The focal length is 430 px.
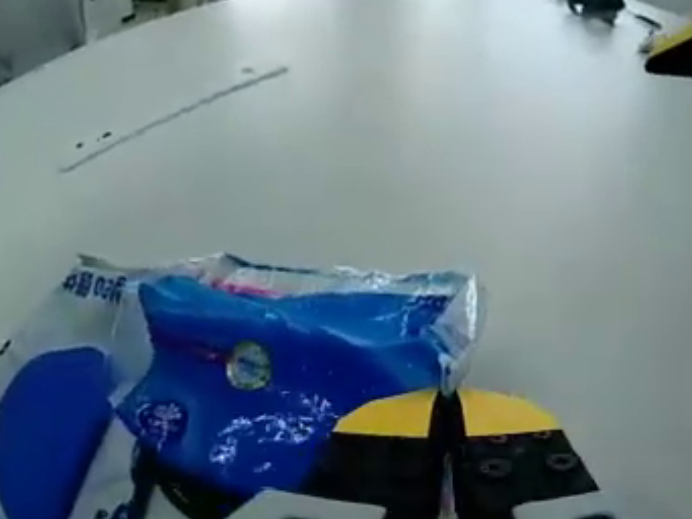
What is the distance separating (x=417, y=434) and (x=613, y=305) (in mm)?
186

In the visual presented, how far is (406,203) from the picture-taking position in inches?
11.39

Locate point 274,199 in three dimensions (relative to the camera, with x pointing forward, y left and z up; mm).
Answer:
(301, 51, 41)

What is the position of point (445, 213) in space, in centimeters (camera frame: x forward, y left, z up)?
(28.0, -6.6, 3.0)

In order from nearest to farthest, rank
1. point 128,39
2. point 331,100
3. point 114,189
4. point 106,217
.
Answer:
1. point 106,217
2. point 114,189
3. point 331,100
4. point 128,39

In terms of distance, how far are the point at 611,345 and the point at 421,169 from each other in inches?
7.50

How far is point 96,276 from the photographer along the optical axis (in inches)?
8.92

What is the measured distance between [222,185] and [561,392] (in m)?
0.267

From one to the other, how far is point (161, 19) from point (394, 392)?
3.219ft

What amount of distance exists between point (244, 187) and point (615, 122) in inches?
14.72

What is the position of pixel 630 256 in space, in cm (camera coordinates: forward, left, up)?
(23.7, -18.4, -0.2)

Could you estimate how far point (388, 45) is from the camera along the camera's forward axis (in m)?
0.547

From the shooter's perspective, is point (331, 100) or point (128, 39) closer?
point (331, 100)

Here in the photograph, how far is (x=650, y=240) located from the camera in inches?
9.66

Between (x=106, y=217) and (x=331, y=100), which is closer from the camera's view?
(x=106, y=217)

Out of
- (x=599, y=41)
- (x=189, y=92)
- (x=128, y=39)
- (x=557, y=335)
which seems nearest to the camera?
(x=557, y=335)

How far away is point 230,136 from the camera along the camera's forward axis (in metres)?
0.370

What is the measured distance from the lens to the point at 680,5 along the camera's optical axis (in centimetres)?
130.7

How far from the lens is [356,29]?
24.11 inches

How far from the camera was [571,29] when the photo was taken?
654 mm

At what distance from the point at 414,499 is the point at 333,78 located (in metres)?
0.466

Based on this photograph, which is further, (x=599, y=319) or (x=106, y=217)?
(x=106, y=217)

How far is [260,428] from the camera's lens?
143 mm
